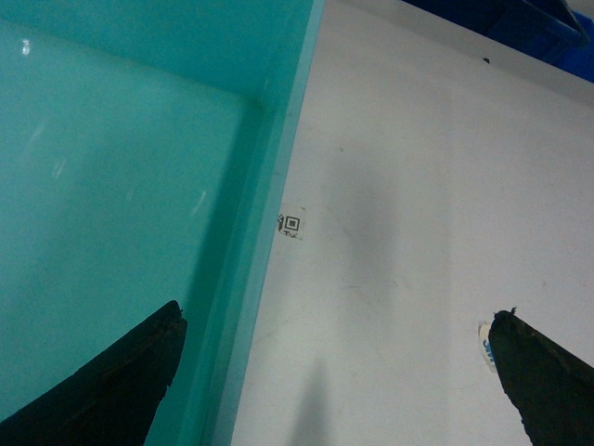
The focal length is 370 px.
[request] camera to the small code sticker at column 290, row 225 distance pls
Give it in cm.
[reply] 20.5 centimeters
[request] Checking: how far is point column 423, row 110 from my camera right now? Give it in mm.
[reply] 271 millimeters
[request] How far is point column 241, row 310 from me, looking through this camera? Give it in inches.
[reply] 3.6 inches
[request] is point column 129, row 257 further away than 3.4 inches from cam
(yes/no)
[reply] yes
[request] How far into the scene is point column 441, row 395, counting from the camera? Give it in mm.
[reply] 190 millimeters
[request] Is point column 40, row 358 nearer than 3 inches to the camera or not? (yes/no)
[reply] no
